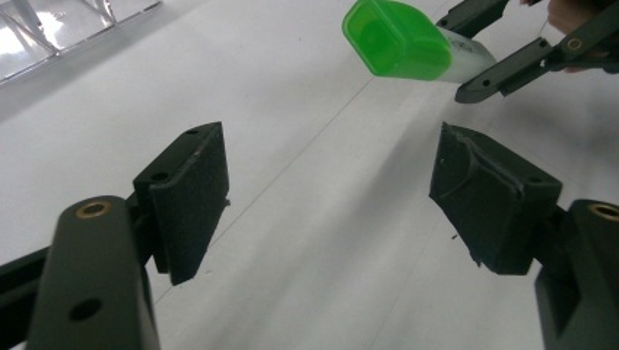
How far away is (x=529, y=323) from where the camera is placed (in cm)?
17.0

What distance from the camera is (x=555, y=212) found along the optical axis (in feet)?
0.247

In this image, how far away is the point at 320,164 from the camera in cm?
19.1

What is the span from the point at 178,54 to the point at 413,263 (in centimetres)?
19.8

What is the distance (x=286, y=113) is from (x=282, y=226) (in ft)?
0.253

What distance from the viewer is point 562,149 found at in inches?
9.70

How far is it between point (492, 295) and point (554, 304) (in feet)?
0.407

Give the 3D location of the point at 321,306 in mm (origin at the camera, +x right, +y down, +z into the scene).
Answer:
(7, 64, 152)

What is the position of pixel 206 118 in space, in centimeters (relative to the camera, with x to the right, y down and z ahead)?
(-6.1, -3.4, 19.1)

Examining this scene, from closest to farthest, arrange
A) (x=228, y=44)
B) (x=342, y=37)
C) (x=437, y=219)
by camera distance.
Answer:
(x=437, y=219)
(x=228, y=44)
(x=342, y=37)

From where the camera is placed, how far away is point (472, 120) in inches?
9.42

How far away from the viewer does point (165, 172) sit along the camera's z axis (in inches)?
3.08

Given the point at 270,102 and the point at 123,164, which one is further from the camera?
the point at 270,102

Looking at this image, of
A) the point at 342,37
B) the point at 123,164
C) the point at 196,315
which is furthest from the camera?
the point at 342,37

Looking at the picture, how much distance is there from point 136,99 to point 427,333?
0.207 m

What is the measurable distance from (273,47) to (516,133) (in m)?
0.197

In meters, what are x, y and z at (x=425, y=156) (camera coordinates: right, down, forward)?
(0.078, -0.012, 0.211)

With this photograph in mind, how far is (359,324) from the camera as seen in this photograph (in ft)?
0.498

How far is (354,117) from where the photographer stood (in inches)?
8.46

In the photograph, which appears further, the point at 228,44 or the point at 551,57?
the point at 228,44

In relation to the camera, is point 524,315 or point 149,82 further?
point 149,82

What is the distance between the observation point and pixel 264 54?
0.744ft

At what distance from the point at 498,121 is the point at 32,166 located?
0.304m
